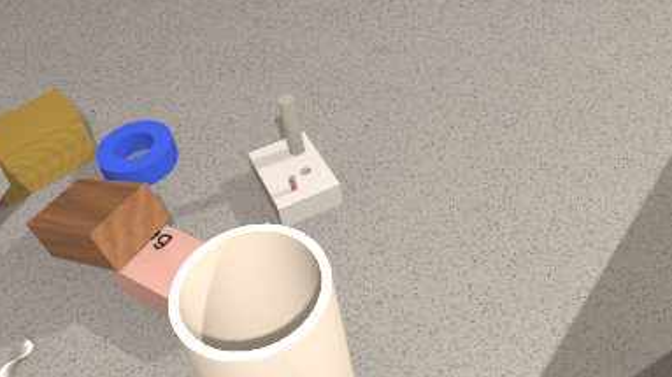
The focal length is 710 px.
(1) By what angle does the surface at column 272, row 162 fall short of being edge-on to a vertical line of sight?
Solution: 90°
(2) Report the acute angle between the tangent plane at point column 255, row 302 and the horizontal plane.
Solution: 90°
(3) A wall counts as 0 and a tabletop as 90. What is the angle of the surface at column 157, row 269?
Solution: 90°
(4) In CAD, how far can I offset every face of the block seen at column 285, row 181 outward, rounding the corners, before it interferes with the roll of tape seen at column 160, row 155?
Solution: 2.6 in
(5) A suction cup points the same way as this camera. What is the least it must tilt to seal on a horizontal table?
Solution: 45°
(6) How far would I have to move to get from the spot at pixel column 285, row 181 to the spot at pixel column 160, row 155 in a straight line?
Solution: 4.3 in
